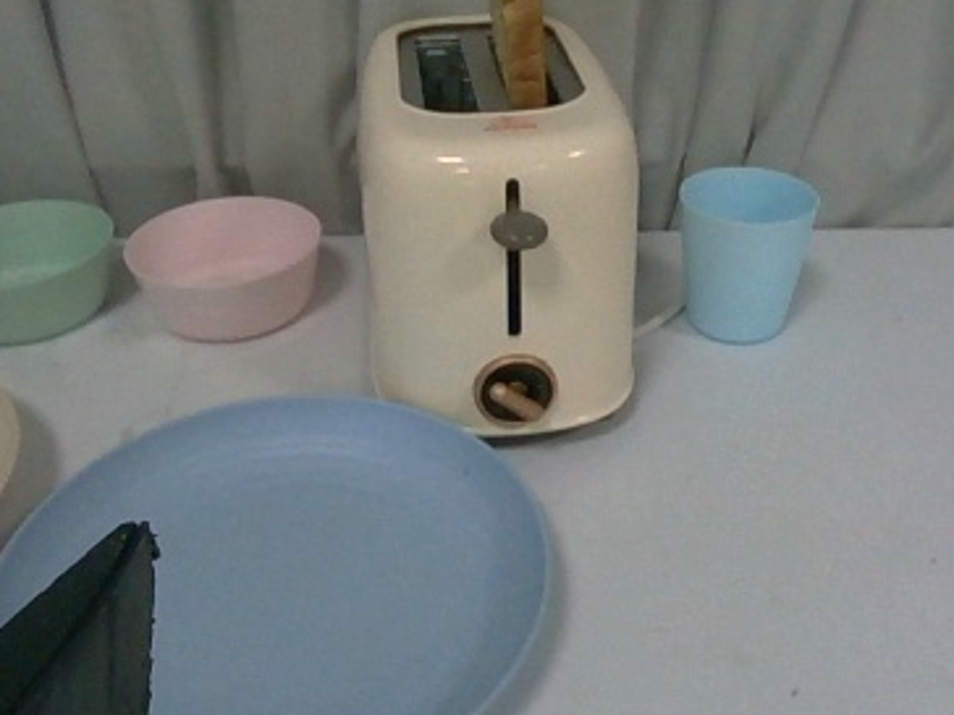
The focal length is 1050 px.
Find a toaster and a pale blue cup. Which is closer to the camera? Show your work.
Toaster: pixel (496, 205), depth ≈ 45.2 cm
Pale blue cup: pixel (743, 276), depth ≈ 57.3 cm
Comparison: 45.2 < 57.3
Closer to the camera: toaster
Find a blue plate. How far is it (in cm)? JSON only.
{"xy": [357, 556], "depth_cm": 45.6}
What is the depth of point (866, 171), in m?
0.69
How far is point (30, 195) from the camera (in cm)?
69.8
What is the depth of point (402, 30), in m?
0.60
